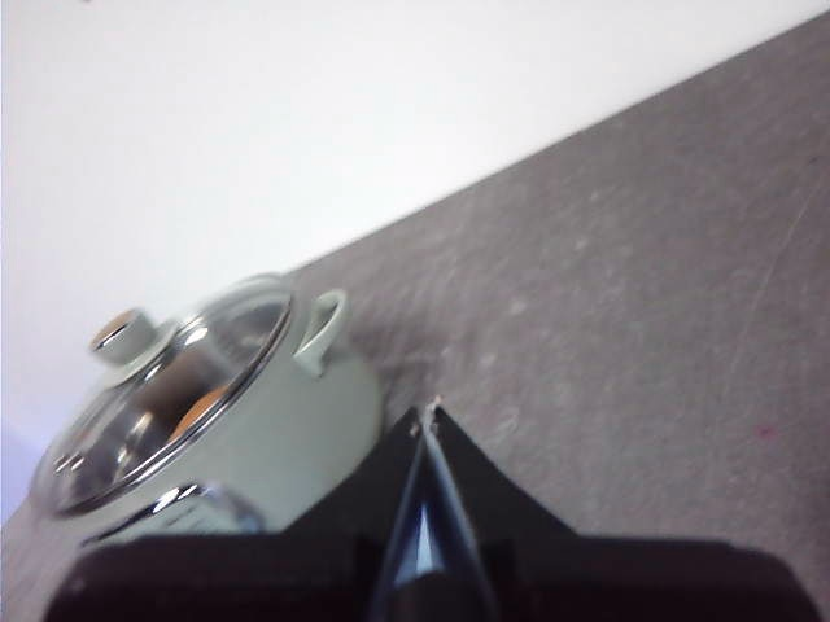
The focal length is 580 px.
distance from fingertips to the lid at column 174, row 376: 44 cm
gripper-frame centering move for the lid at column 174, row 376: left: 22 cm and down: 17 cm
